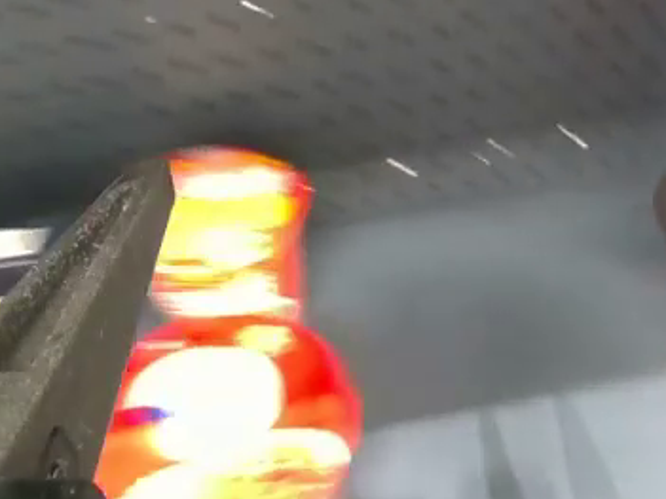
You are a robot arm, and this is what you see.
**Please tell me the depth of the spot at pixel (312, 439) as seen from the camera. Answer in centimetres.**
21.8 cm

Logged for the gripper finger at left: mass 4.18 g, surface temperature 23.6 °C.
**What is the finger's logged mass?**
4.18 g

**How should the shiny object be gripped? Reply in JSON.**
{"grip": "gentle", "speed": "slow", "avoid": "squeezing hard"}

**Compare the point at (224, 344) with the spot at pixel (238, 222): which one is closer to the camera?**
the point at (224, 344)

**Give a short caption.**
Bright red-and-yellow object beside a gripper

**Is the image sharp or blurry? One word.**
Blurry

